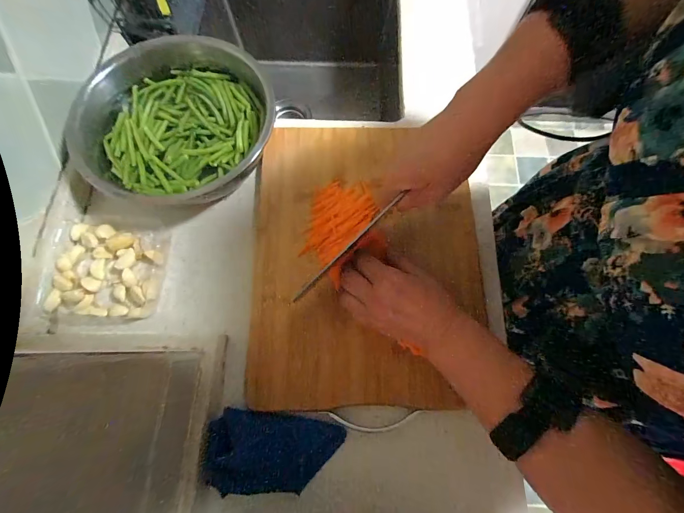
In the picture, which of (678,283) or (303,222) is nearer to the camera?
(678,283)

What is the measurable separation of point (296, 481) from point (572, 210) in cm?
39.6

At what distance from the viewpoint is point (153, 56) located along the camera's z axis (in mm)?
450

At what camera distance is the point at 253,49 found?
737 mm

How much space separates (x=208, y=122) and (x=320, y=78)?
1.528 feet

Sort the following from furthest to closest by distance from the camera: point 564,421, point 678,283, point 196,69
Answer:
point 196,69 > point 564,421 > point 678,283

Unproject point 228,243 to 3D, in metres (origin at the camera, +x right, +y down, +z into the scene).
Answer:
(-0.166, -0.020, 0.446)

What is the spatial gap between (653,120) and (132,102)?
56.9 centimetres

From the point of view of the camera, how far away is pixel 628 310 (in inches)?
7.17

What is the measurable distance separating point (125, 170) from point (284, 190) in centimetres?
21.2

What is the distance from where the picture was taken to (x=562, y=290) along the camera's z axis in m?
0.295

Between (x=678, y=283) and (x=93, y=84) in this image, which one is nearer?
(x=678, y=283)

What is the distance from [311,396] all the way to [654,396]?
0.974ft

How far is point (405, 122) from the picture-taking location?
47.9 cm

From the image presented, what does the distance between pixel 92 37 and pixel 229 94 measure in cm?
23.3

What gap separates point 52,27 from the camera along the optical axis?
40.6 centimetres

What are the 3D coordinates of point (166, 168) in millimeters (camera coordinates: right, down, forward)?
(-236, -118, 413)

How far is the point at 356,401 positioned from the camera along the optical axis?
1.181ft

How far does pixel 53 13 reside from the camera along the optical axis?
1.340 feet

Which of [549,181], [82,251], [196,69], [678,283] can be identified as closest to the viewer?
[678,283]

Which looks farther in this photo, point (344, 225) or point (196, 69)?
point (196, 69)

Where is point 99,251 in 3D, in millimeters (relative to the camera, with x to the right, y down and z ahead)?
(-326, -7, 412)

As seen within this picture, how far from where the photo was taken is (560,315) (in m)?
0.299
